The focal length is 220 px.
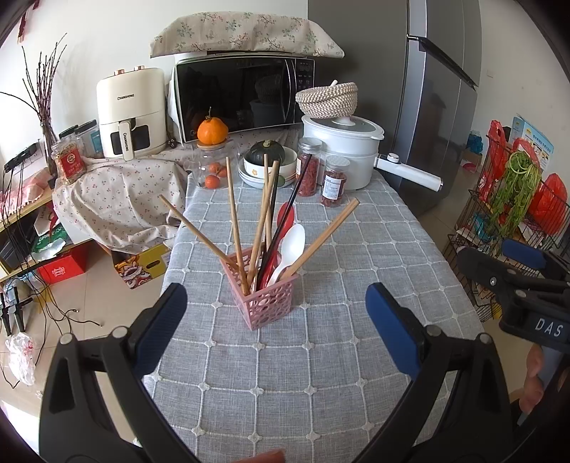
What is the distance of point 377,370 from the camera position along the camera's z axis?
239 mm

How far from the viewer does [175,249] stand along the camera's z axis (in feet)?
1.398

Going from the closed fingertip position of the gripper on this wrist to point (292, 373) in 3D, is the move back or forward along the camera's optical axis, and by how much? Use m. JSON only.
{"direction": "forward", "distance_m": 0.119}

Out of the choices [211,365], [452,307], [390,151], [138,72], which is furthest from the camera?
[390,151]

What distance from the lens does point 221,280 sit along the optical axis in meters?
0.373

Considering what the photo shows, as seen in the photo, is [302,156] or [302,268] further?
[302,156]

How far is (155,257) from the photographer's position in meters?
0.682

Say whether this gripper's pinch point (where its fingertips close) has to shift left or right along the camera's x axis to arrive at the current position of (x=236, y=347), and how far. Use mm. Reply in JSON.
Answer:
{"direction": "left", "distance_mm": 57}

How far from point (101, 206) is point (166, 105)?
0.390 metres

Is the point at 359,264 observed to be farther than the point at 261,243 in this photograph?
Yes

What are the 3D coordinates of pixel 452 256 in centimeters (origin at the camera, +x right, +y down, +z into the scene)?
(60.2, 10.9, 55.9)

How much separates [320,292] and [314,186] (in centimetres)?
30.1

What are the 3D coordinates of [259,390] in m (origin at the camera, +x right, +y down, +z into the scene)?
(-0.020, 0.220, 0.228)

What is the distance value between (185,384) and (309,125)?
1.973 ft

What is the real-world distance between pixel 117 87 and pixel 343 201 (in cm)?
72.7

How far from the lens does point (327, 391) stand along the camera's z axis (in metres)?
0.224

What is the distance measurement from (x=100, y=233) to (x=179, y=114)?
1.480ft

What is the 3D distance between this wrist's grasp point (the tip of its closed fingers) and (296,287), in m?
0.247

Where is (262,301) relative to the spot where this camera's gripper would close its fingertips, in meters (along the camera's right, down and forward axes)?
(-0.016, 0.064, 0.135)

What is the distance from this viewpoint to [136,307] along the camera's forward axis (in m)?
0.622

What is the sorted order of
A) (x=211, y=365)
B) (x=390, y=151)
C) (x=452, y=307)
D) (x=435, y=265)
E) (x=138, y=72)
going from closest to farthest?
(x=211, y=365) < (x=452, y=307) < (x=435, y=265) < (x=138, y=72) < (x=390, y=151)

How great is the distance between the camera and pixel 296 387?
9.13 inches

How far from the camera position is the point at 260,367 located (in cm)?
25.5

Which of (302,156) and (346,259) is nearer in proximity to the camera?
(346,259)

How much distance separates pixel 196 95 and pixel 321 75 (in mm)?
590

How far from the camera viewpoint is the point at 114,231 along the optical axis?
58.2 cm

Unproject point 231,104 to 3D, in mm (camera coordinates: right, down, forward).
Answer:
(-132, -355, 574)
